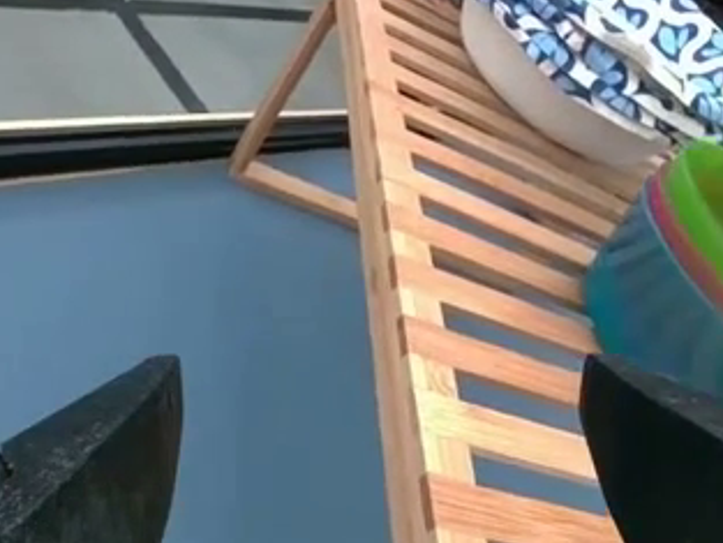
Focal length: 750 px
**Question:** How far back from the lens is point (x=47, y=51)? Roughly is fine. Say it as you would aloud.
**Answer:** One hundred eighty centimetres.

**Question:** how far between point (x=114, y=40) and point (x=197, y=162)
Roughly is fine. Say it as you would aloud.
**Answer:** One hundred sixty-seven centimetres.

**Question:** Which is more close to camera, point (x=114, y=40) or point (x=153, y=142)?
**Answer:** Point (x=153, y=142).

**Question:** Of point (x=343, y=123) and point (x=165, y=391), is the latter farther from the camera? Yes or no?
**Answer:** No.

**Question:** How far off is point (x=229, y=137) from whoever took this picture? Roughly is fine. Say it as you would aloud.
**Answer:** Fifty-two centimetres.

